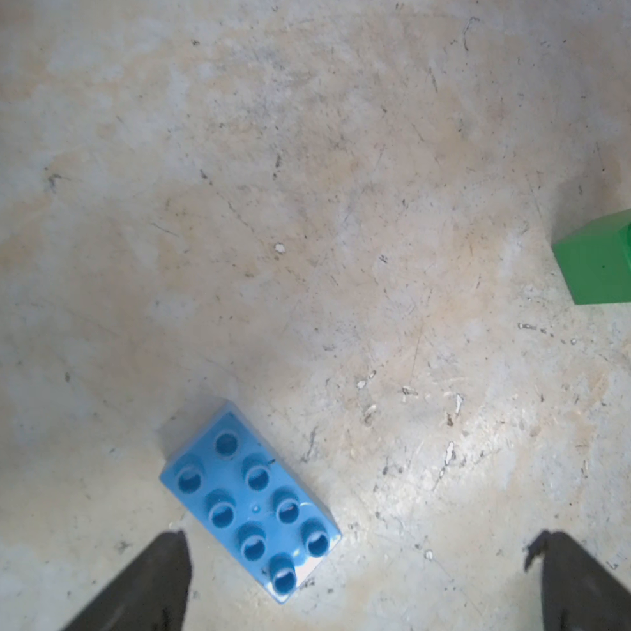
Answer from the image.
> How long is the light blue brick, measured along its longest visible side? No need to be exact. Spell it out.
six centimetres
